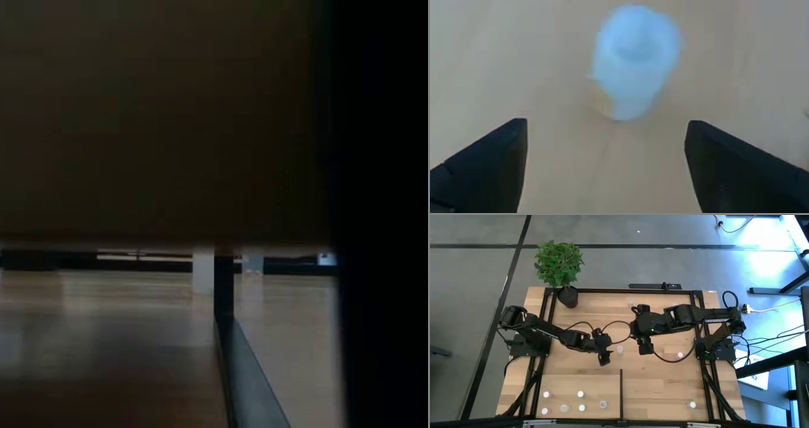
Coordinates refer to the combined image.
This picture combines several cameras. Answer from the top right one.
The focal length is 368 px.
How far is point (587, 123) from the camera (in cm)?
18.9
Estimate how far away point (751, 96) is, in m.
0.194
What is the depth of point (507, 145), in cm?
8.6
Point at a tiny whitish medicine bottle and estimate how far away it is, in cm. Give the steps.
Position in the image: (634, 62)
Opposite edges: (597, 40), (665, 82)
Apparent size = √((665 − 597)² + (82 − 40)²) = 80 px
True size ≈ 3.3 cm
Depth = focal length × true size ÷ apparent size = 368 × 3.3 ÷ 80 = 15.2 cm
